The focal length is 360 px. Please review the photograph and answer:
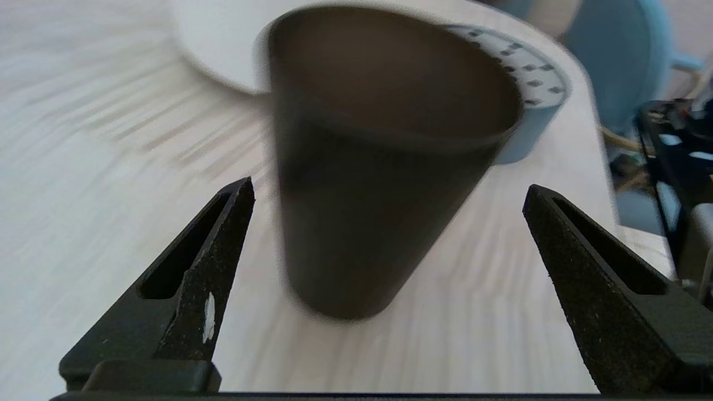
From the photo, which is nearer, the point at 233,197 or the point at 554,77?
the point at 233,197

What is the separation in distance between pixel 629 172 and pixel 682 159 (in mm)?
386

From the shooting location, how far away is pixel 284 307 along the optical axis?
0.18m

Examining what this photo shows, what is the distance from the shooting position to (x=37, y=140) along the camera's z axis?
0.761 feet

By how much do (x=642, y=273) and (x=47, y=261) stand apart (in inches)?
9.57

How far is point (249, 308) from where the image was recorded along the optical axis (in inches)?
7.10

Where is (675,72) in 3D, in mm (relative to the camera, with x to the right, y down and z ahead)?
(939, -388, 1073)

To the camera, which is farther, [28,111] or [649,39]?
[649,39]

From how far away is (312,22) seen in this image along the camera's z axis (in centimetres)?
12.9

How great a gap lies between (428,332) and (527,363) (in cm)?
5.3

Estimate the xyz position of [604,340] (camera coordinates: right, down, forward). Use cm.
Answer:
(5.9, 3.3, 8.7)

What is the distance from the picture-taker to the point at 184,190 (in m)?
0.22

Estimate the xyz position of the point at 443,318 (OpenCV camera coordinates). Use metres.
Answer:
(0.045, 0.062, 0.195)

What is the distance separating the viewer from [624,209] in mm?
841

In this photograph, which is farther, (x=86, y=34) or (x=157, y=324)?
(x=86, y=34)

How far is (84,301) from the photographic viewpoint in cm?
16.9

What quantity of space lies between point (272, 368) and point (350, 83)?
12.8 cm

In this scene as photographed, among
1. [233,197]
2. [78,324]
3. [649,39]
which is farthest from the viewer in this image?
[649,39]

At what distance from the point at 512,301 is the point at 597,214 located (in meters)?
0.12

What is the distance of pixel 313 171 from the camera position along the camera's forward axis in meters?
0.11

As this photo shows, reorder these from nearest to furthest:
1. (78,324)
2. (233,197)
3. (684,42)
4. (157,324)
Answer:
(157,324) → (233,197) → (78,324) → (684,42)

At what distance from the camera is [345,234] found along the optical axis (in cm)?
12.3
